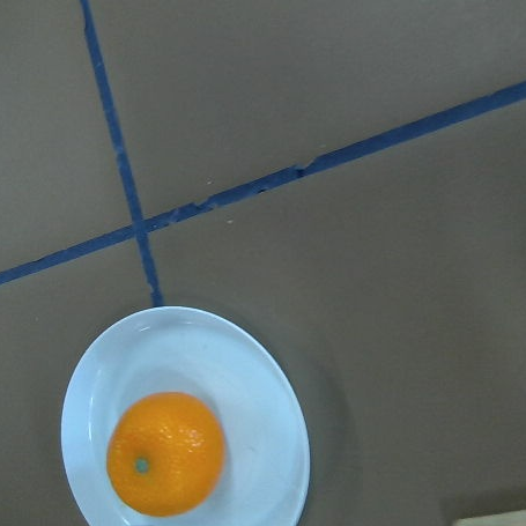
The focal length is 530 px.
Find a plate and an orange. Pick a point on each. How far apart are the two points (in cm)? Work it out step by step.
Plate: pixel (190, 350), depth ≈ 37.3 cm
Orange: pixel (167, 445), depth ≈ 32.3 cm
Gap in the image plane ≈ 4.8 cm
Depth gap = 37.3 − 32.3 = 5.0 cm
Straight-line distance = √(gap in the image plane² + depth gap²) = √(4.8² + 5.0²) = 6.9 cm
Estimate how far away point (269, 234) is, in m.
0.36
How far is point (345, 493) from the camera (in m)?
0.34
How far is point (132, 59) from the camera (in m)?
0.40
